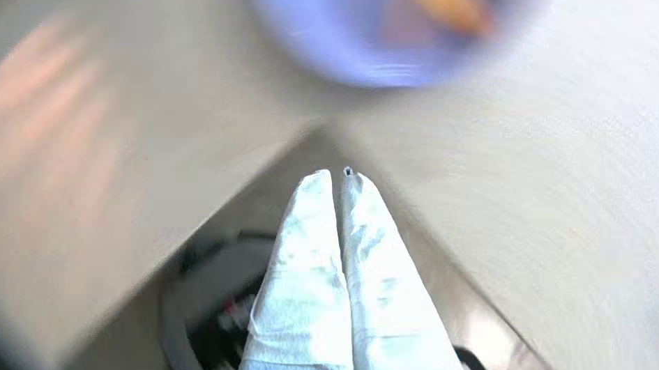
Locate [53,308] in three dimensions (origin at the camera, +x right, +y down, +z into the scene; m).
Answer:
(-0.269, 0.120, 0.409)

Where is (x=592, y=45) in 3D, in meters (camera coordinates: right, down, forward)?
(0.211, -0.112, 0.389)

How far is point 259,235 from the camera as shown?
0.405 metres

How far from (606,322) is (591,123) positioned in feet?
0.569

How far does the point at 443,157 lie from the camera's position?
39.9 centimetres

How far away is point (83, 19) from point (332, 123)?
9.47 inches

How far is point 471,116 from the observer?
1.297ft

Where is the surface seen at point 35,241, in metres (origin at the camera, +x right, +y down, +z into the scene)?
(-0.281, 0.054, 0.403)

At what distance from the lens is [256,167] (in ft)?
1.315

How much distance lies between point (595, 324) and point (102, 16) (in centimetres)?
51.2

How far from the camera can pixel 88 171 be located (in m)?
0.399

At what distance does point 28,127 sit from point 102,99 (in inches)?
2.99

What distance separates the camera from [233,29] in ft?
1.278

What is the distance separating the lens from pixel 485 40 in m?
0.388

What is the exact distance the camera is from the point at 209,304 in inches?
16.19

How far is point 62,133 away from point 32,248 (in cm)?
11.5

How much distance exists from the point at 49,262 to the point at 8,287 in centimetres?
5.2

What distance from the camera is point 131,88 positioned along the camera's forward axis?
1.292 ft
